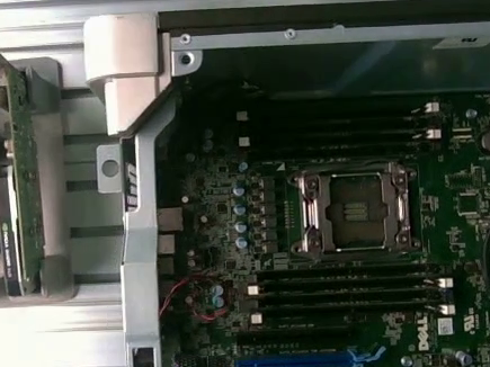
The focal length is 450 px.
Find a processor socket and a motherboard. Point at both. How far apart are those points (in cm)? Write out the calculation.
Processor socket: pixel (354, 208), depth ≈ 35.3 cm
Motherboard: pixel (327, 225), depth ≈ 34.7 cm
Difference in the image plane ≈ 2.7 cm
Depth difference = 35.3 - 34.7 = 0.6 cm
Distance = sqrt(difference in the image plane^2 + depth difference^2) = sqrt(2.7^2 + 0.6^2) = 2.8 cm
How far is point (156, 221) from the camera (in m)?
0.22
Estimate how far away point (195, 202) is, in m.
0.36
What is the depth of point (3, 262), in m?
0.30
